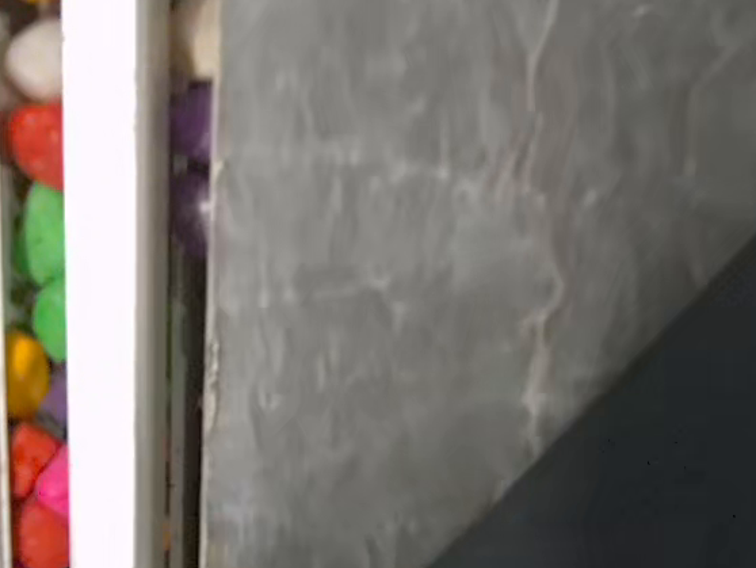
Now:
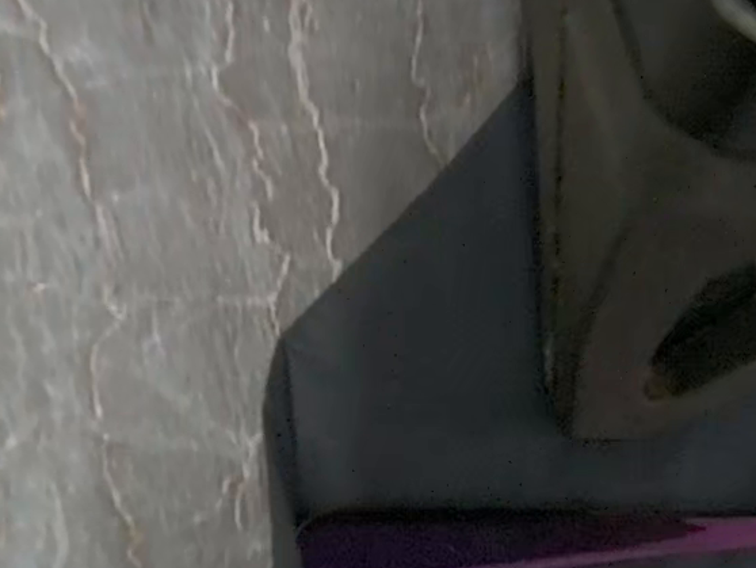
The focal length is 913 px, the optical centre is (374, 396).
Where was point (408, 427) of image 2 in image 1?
out of view
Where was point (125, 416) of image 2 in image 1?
[719, 175]
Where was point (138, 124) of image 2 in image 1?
out of view
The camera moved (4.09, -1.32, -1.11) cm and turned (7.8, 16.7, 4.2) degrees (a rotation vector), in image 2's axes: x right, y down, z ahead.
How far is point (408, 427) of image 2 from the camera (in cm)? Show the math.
Match in image 1: out of view, so can't triangulate
Estimated depth ≈ 13.5 cm
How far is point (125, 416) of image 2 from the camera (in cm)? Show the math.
Match in image 1: (719, 175)
Lens distortion: small, but non-square pixels can throw off triangulation
Estimated depth ≈ 12.6 cm
